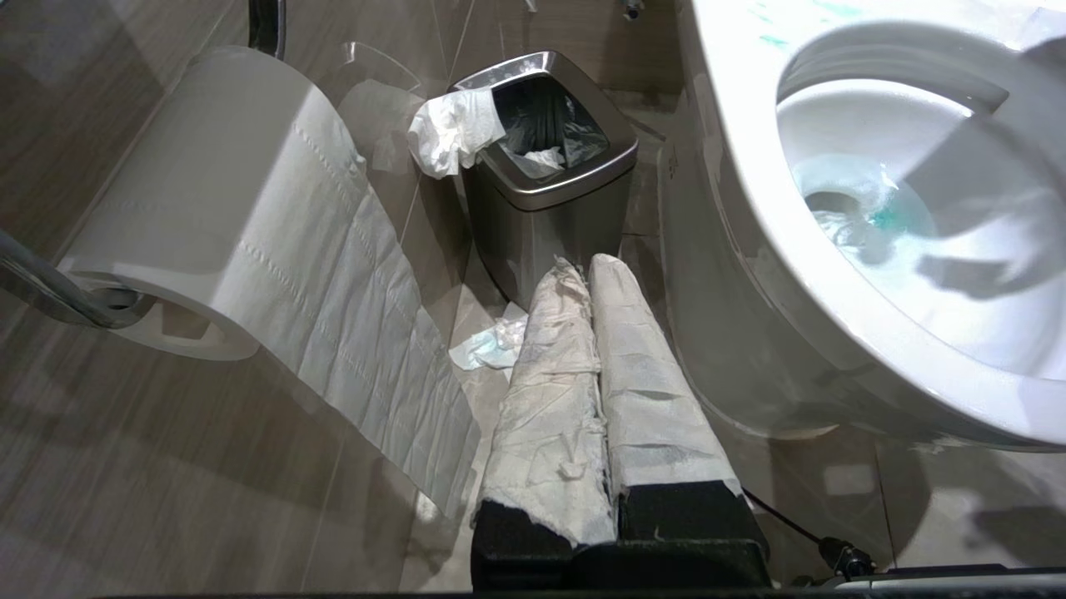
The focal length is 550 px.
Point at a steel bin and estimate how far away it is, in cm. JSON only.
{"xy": [545, 207], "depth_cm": 62.0}
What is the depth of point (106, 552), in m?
0.246
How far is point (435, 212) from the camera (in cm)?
72.4
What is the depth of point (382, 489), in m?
0.594
